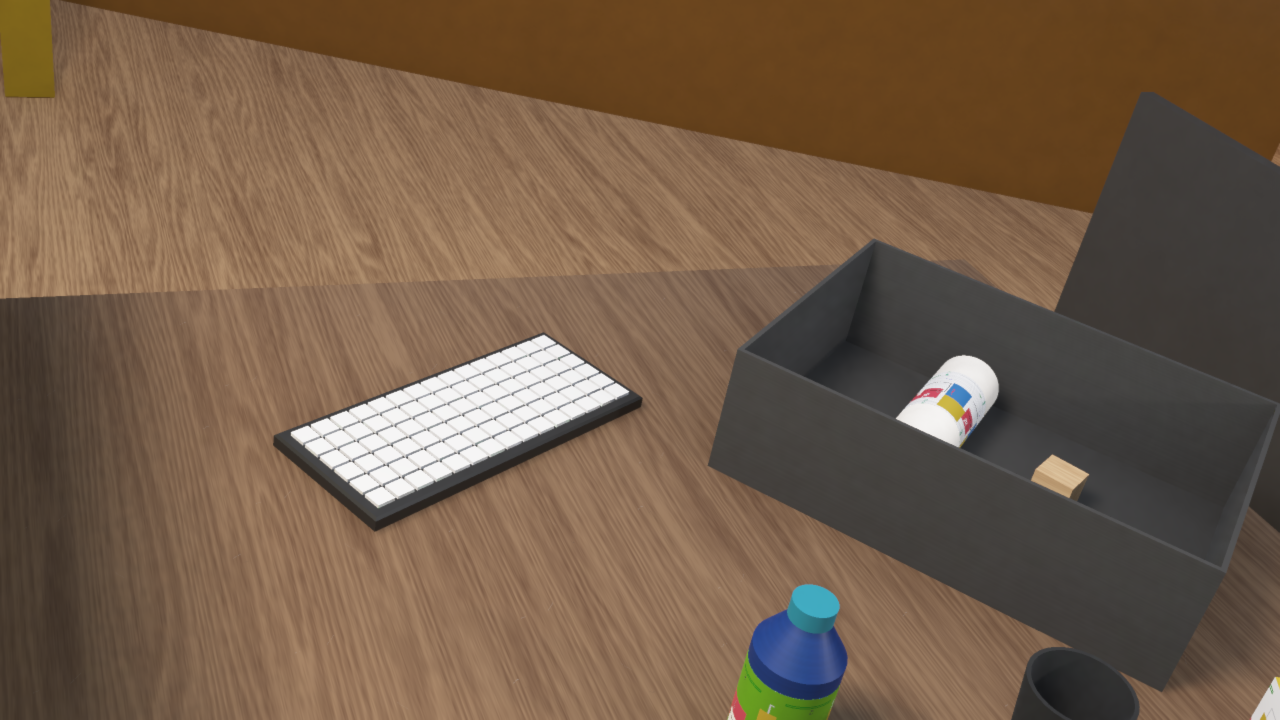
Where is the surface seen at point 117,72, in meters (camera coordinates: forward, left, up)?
(3.521, 1.379, 0.759)

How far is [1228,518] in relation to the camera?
43.81 inches

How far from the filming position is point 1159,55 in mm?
3663

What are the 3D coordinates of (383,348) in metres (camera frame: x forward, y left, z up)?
(1.219, 0.234, 0.011)

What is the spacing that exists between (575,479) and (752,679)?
1.016ft

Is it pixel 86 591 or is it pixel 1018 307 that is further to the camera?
pixel 1018 307

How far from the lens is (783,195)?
11.886 ft

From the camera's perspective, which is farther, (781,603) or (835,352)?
(835,352)

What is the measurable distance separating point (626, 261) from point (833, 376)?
1.846m

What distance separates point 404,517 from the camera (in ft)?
3.350

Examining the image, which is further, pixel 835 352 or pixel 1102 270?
pixel 1102 270

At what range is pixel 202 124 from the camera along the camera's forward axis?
3.346 meters

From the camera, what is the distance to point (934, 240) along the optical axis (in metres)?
3.550

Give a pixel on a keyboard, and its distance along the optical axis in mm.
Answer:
(454,428), 1107 mm

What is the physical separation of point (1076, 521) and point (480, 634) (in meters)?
0.447

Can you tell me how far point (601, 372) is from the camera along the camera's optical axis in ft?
4.017

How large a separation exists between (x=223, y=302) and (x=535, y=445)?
1.138 ft

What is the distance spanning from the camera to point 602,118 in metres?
3.859
